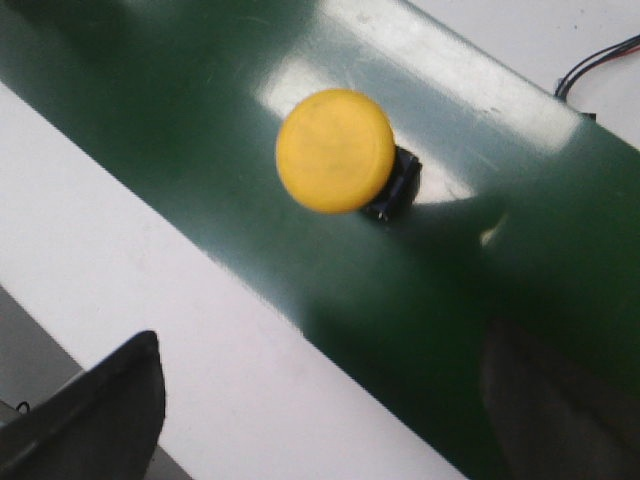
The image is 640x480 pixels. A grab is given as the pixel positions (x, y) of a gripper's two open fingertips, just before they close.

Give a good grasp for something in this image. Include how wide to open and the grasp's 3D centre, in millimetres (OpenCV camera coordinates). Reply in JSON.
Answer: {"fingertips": [[308, 235], [394, 81]], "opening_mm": 59, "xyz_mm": [11, -23, 167]}

